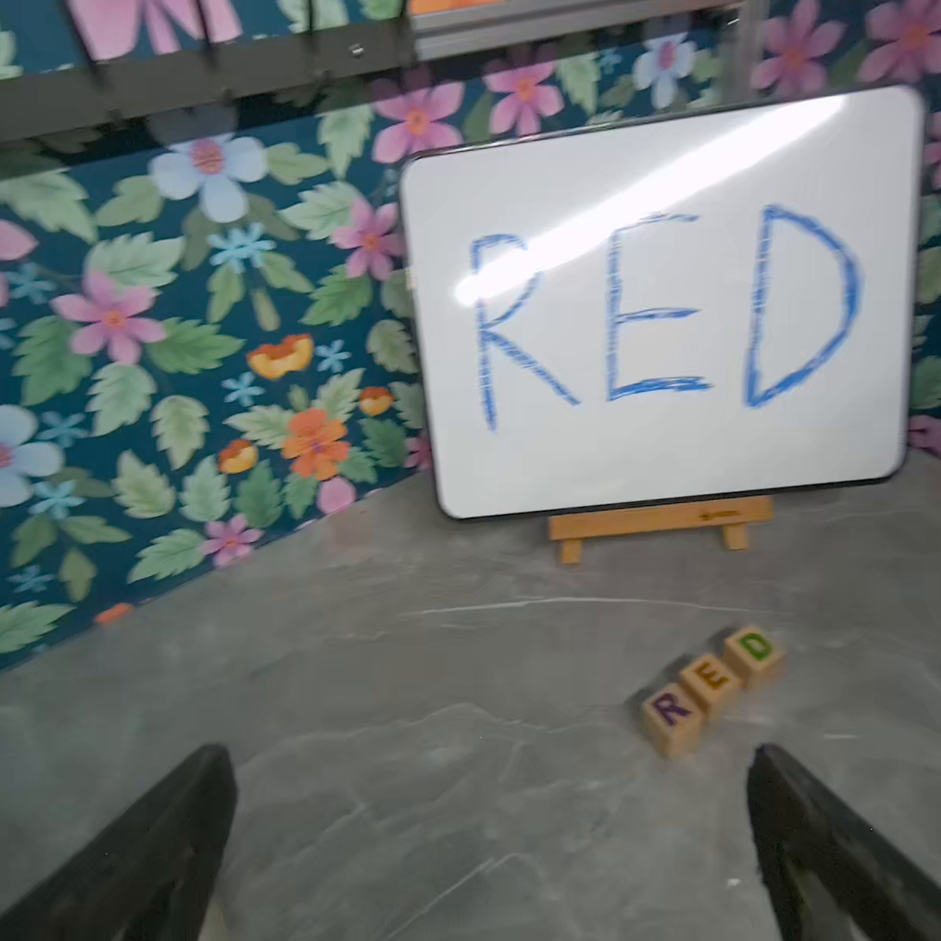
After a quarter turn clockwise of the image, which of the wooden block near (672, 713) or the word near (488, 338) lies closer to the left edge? The wooden block.
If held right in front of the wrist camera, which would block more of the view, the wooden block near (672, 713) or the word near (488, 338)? The word.
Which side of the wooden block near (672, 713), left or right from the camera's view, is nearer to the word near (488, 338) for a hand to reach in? Left.
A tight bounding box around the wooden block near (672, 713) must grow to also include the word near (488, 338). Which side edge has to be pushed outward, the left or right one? Left.
